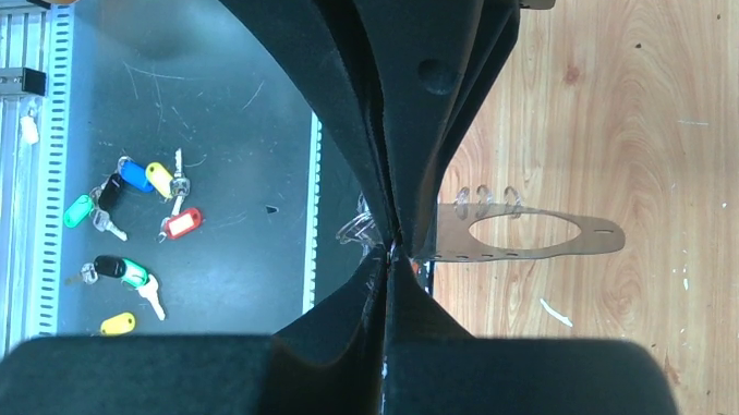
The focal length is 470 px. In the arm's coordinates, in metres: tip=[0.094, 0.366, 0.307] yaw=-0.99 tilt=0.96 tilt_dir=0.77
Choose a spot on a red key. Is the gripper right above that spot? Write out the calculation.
Red key: at (185, 221)
Where the gripper would land: (483, 234)
Offset right in the image ≈ -0.323 m
Offset up in the image ≈ 0.010 m
Image right, in the arm's axes = (cos(yaw), sin(yaw)) = (cos(-0.99), sin(-0.99)) = (0.549, -0.836)
Image up, in the arm's axes = (-sin(yaw), cos(yaw)) = (0.836, 0.549)
Move = offset right · image right + offset up · image up = -0.323 · (0.549, -0.836) + 0.010 · (0.836, 0.549) = (-0.169, 0.276) m
New position = tip + move = (0.094, 0.366) + (-0.169, 0.276) = (-0.075, 0.642) m
Distance to move = √((-0.169)² + 0.276²) = 0.324 m
Lined up (within 0.02 m)? 0.324 ≥ 0.02, so no
